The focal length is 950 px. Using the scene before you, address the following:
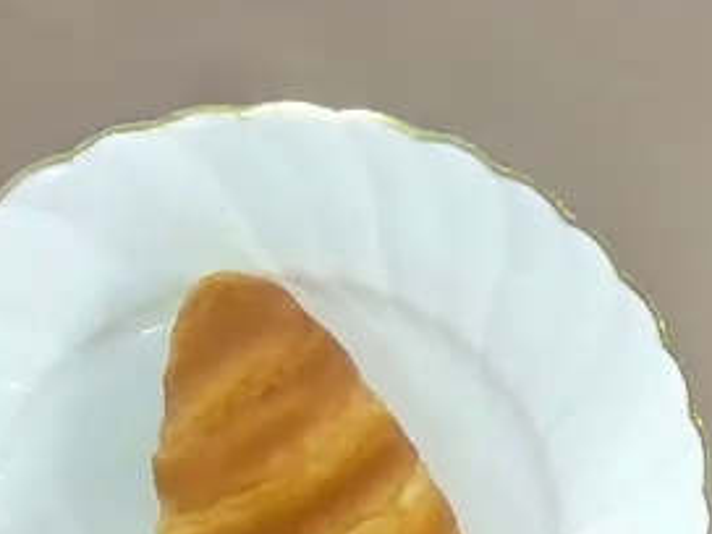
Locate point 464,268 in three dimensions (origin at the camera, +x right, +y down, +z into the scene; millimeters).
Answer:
(25, 0, 217)

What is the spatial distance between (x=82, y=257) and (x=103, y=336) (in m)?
0.02

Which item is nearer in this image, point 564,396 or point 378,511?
point 378,511

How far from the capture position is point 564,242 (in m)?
0.22

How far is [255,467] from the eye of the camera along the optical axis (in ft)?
0.62

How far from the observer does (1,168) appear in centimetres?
21.4

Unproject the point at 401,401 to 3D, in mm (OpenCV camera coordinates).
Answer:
(11, 31, 220)

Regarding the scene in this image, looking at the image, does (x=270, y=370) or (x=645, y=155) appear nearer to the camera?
(x=270, y=370)

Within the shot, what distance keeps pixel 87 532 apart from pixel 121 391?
3.7cm

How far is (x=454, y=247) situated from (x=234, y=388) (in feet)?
0.20

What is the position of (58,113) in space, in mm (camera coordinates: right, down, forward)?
(-69, -38, 215)

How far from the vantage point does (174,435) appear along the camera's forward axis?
0.20 m

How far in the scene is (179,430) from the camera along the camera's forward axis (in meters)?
0.20

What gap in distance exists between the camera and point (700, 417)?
0.787ft

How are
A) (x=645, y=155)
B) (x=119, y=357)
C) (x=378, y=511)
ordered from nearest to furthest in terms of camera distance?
(x=378, y=511), (x=119, y=357), (x=645, y=155)

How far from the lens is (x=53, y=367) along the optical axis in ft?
0.69

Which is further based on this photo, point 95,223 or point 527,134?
point 527,134

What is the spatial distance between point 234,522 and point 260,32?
11.3cm

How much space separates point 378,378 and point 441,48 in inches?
3.18

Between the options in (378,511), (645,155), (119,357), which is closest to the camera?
(378,511)

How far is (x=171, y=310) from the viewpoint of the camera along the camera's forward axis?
211mm

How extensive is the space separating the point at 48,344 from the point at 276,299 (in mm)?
55

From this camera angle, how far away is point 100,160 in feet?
0.67
